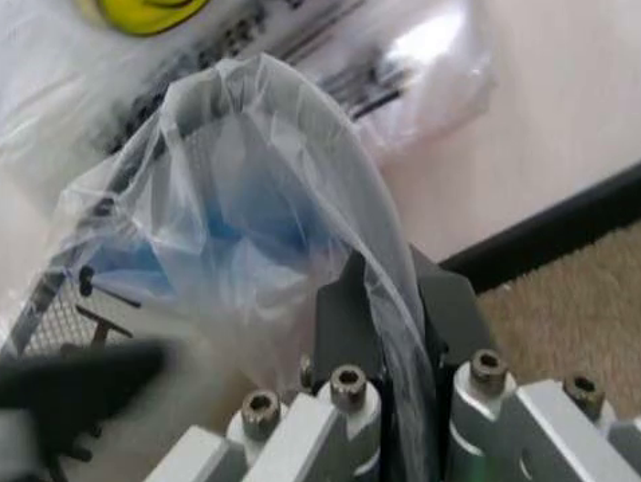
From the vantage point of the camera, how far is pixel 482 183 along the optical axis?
39.9 centimetres

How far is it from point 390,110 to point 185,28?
0.15 m

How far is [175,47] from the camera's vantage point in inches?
12.65

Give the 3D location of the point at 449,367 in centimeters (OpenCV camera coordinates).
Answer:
(2.7, 2.0, 9.1)

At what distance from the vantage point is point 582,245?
1.377 ft

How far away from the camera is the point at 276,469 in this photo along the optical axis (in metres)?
0.07

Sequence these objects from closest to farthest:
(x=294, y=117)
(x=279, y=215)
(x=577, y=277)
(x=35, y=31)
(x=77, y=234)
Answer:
(x=294, y=117) < (x=279, y=215) < (x=77, y=234) < (x=35, y=31) < (x=577, y=277)

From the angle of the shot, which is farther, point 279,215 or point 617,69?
point 617,69

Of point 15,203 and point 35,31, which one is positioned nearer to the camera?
point 35,31

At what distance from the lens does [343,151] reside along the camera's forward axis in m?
0.12

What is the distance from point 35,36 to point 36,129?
0.05 m

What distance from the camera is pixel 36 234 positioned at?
0.47 meters

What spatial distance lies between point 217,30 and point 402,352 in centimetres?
26.7

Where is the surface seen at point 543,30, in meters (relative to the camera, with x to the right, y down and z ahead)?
(0.168, -0.119, 0.325)

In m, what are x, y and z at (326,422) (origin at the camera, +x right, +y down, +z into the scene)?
(0.001, 0.023, 0.073)

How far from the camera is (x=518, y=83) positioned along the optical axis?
0.35m

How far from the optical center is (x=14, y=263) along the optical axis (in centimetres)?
49.0

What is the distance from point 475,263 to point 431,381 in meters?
0.37

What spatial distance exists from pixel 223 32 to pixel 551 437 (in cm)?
29.9

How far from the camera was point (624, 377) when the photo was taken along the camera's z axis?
34.9 cm

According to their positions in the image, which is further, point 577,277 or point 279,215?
point 577,277

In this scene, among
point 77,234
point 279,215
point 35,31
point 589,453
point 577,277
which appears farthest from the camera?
point 577,277

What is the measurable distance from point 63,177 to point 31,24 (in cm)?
8.5
